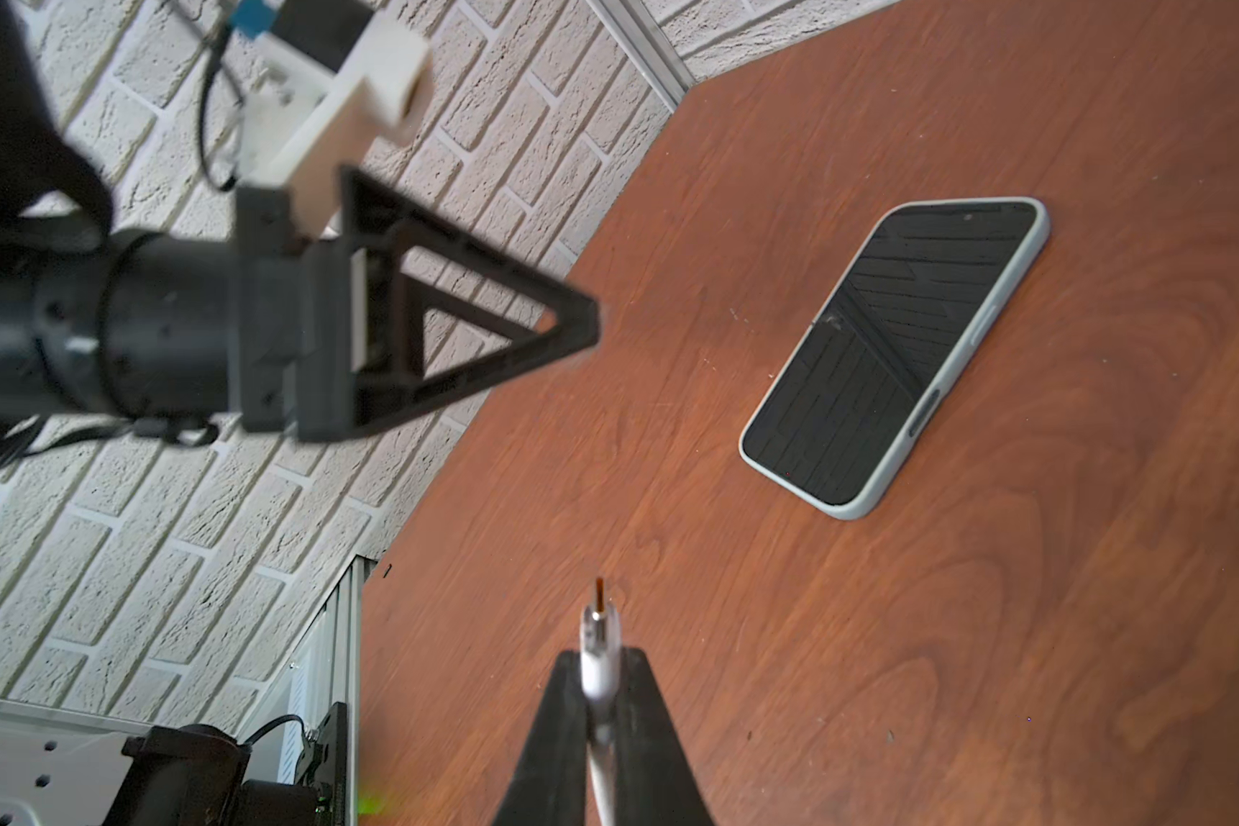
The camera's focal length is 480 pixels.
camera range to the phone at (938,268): 22.3 cm
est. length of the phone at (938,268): 15.3 cm
